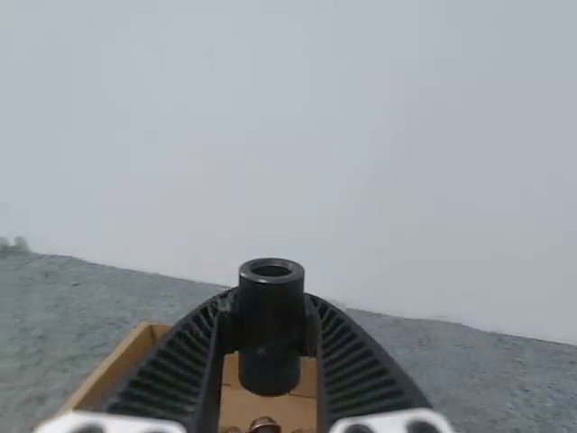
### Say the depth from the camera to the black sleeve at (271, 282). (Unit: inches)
4.3 inches

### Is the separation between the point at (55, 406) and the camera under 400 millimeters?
Yes

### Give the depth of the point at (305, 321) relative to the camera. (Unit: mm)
118 millimeters

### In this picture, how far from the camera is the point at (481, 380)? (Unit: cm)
32.9 centimeters

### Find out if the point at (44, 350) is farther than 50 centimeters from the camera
No

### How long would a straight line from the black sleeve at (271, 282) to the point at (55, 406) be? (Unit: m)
0.231 meters

